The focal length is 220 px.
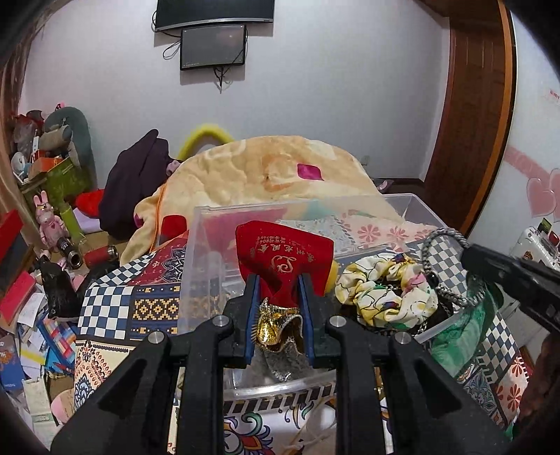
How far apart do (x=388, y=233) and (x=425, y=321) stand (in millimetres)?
150

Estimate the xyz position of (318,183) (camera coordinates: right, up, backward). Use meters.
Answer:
(0.107, 0.119, -0.597)

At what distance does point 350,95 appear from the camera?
1.335 m

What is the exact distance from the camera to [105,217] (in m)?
0.542

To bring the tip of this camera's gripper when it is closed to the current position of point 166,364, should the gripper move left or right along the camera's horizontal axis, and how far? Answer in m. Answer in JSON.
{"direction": "left", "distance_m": 0.039}

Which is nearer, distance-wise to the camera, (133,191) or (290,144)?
(133,191)

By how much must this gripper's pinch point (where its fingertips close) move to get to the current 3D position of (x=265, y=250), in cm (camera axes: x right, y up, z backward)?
(-0.9, 2.0, -0.2)

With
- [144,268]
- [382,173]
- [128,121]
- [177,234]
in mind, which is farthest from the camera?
[382,173]

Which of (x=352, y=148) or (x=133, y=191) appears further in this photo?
(x=352, y=148)

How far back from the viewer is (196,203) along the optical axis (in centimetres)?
54.7

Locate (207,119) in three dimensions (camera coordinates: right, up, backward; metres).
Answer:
(-0.478, 0.698, -1.227)

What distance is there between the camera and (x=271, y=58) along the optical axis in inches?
42.30

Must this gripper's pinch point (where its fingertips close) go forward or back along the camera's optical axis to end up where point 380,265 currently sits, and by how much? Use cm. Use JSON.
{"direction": "forward", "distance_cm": 3.8}

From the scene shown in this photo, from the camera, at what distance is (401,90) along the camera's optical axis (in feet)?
4.461

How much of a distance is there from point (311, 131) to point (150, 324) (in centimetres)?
155.9

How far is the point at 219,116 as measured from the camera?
1240mm

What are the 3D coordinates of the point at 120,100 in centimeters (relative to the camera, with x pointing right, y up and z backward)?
(-105.3, 82.4, -93.6)

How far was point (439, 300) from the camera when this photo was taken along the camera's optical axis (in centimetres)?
14.3

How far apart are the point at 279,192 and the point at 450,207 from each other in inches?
77.01

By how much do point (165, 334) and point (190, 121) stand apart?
145.5cm

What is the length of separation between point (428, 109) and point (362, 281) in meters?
2.274

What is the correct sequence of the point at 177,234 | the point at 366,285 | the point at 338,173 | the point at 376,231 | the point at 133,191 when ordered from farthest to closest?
the point at 338,173 → the point at 133,191 → the point at 177,234 → the point at 376,231 → the point at 366,285

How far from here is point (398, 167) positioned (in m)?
1.871

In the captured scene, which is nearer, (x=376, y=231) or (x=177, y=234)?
(x=376, y=231)

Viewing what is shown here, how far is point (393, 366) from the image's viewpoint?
2.11 inches

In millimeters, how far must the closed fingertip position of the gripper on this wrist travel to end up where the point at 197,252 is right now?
74

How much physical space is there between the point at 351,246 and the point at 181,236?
289mm
